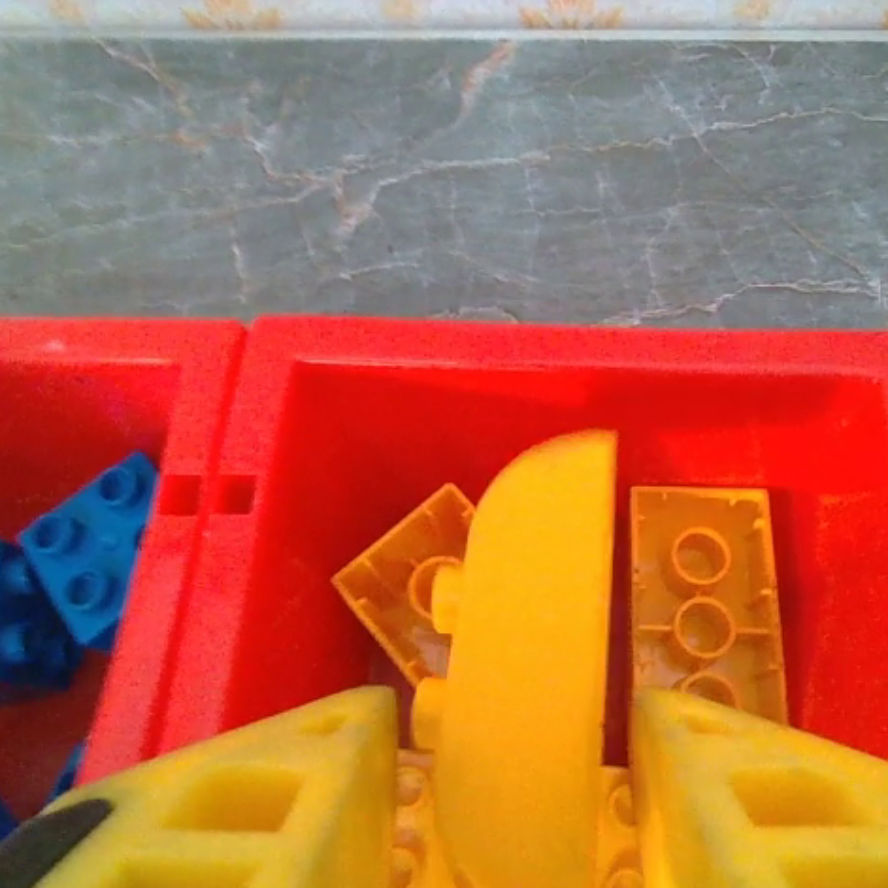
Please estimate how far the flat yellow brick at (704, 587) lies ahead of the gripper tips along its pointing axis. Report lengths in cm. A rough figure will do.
6 cm
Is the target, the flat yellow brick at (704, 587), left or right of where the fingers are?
right
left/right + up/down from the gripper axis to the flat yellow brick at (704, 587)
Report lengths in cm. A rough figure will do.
4 cm to the right; 2 cm down
